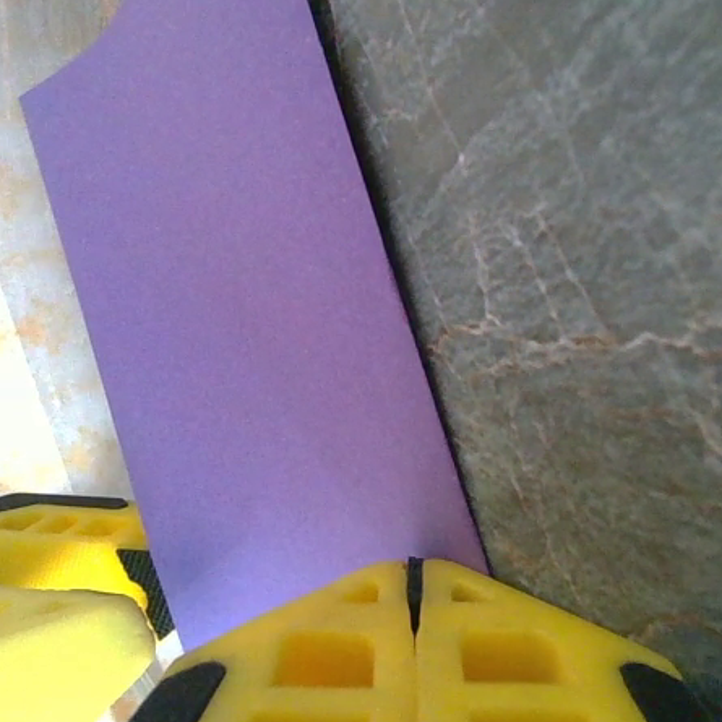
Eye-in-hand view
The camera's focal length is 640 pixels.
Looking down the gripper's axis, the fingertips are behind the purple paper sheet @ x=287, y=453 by 0.6 inches.
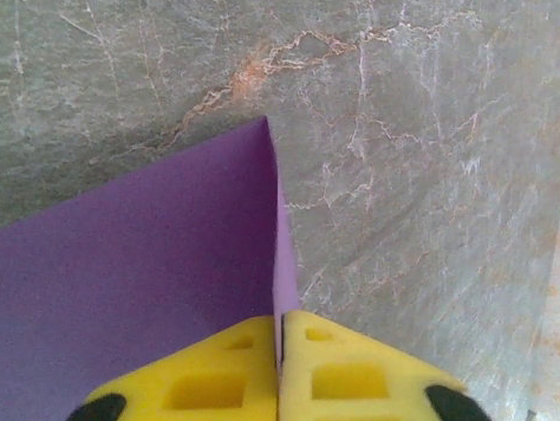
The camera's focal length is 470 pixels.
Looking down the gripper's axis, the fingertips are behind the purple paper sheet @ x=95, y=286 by 0.5 inches.
